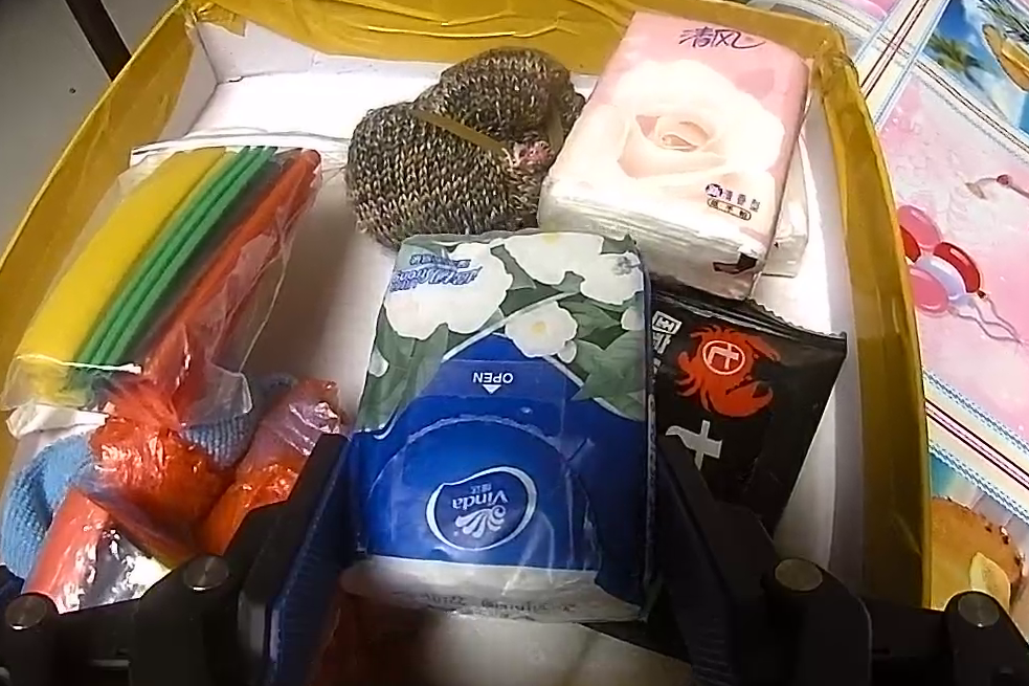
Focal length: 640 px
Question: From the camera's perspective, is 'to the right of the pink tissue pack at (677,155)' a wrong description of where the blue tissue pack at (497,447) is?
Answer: yes

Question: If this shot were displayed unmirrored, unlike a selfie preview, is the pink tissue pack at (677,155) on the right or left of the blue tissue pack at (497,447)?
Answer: right

